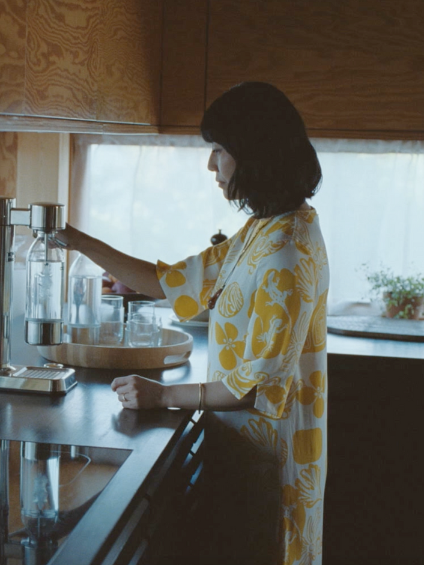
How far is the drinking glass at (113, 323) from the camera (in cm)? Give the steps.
Endpoints: (112, 295), (111, 345)
True span ≈ 14.7 cm
Span in pixels = √((112 − 111)² + (345 − 295)²) = 50 px
Focal length ≈ 760 px
Depth = focal length × true span / span in pixels = 760 × 14.7 / 50 = 223.4 cm
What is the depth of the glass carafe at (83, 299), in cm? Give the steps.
Endpoints: (85, 256), (80, 343)
True span ≈ 25.6 cm
Span in pixels = √((85 − 80)² + (343 − 256)²) = 87 px
Depth = focal length × true span / span in pixels = 760 × 25.6 / 87 = 223.6 cm
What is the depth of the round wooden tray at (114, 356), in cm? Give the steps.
Endpoints: (41, 357), (192, 336)
True span ≈ 38.3 cm
Span in pixels = √((192 − 41)² + (357 − 336)²) = 152 px
Depth = focal length × true span / span in pixels = 760 × 38.3 / 152 = 191.5 cm
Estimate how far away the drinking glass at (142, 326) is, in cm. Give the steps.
Endpoints: (142, 300), (142, 346)
True span ≈ 12.7 cm
Span in pixels = 346 − 300 = 46 px
Depth = focal length × true span / span in pixels = 760 × 12.7 / 46 = 209.8 cm
